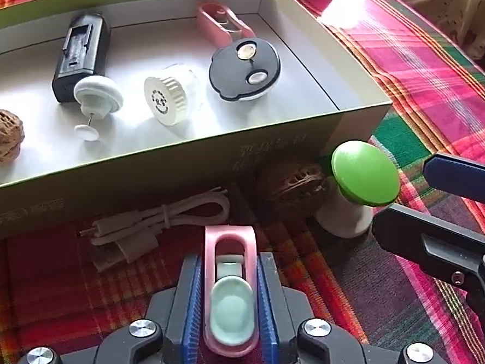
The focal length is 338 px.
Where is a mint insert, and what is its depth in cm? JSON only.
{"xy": [230, 298], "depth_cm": 10.3}
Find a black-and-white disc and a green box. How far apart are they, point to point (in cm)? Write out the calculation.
Black-and-white disc: at (244, 71), depth: about 17.8 cm
Green box: at (129, 188), depth: about 12.7 cm
Difference in the image plane: about 7.8 cm
Depth difference = 17.8 - 12.7 = 5.1 cm
Total distance = sqrt(difference in the image plane^2 + depth difference^2) = sqrt(7.8^2 + 5.1^2) = 9.3 cm
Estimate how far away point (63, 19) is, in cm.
18.9
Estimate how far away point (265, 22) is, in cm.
24.4
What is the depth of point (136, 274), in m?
0.124
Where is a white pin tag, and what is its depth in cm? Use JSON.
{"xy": [97, 101], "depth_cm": 14.9}
